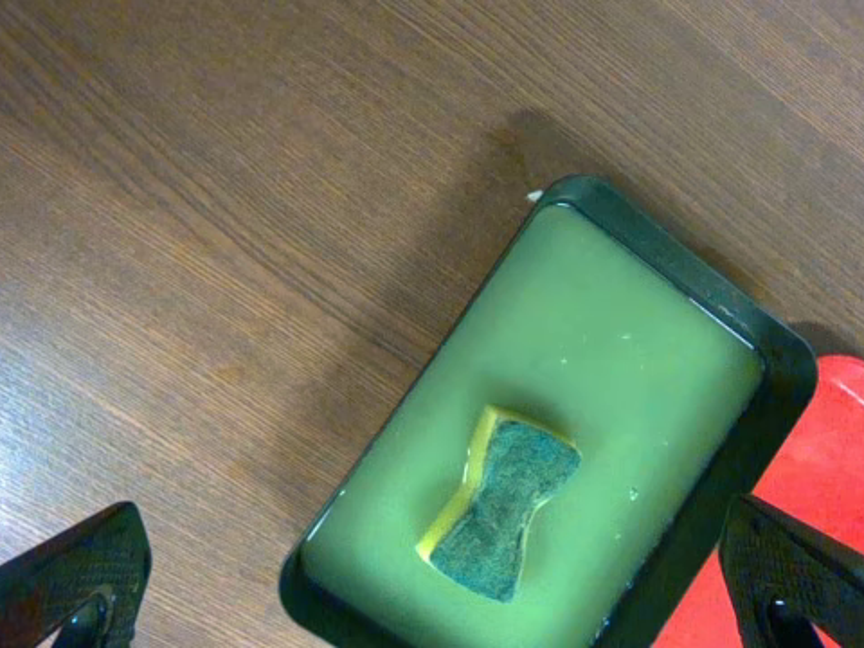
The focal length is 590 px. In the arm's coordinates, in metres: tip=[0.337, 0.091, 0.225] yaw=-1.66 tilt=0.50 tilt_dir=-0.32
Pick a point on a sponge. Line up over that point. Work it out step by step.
Sponge: at (522, 461)
Going straight down, the gripper lands at: (382, 397)
Gap right in the picture ≈ 0.075 m
Gap up in the picture ≈ -0.031 m
Picture right, in the arm's axes = (cos(yaw), sin(yaw)) = (cos(-1.66), sin(-1.66)) = (-0.089, -0.996)
Picture up, in the arm's axes = (-sin(yaw), cos(yaw)) = (0.996, -0.089)
Move = gap right × picture right + gap up × picture up = 0.075 × (-0.089, -0.996) + (-0.031) × (0.996, -0.089) = (-0.038, -0.072) m
Target = tip + move = (0.337, 0.091) + (-0.038, -0.072) = (0.299, 0.019) m
Length of the move = √((-0.038)² + (-0.072)²) = 0.081 m
Lined up before moving (within 0.02 m)? 0.081 ≥ 0.02, so no
